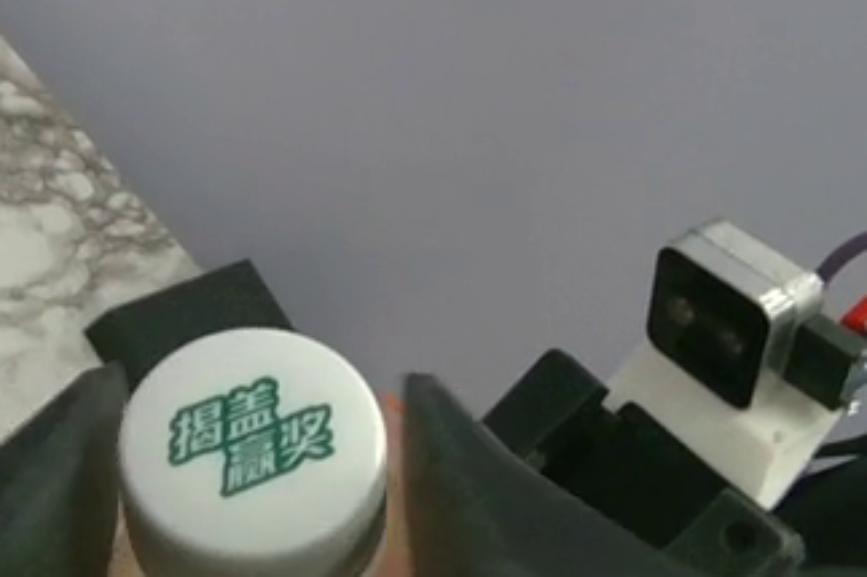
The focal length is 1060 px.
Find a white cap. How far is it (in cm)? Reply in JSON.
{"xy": [250, 430], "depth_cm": 11.5}
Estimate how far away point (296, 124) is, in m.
0.722
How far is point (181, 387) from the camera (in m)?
0.119
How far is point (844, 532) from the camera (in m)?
0.323
